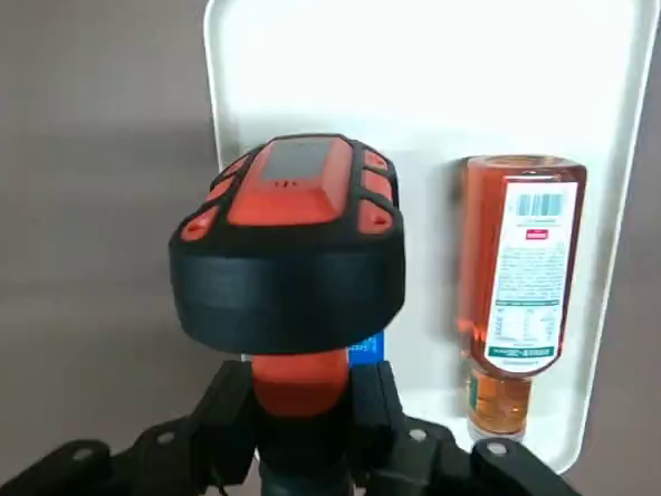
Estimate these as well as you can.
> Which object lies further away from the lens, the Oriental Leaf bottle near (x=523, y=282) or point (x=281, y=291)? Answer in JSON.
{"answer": "Oriental Leaf bottle near (x=523, y=282)"}
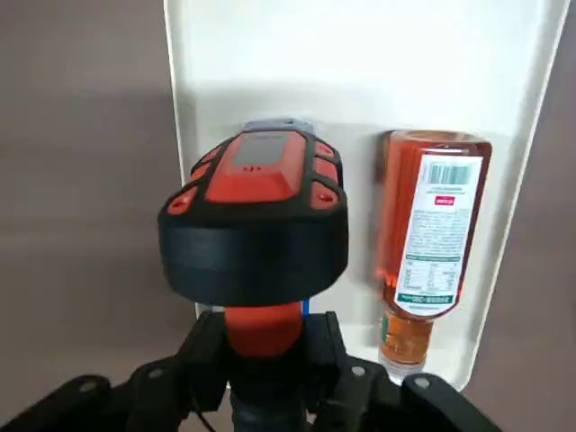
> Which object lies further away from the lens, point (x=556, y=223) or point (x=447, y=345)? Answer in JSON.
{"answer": "point (x=447, y=345)"}
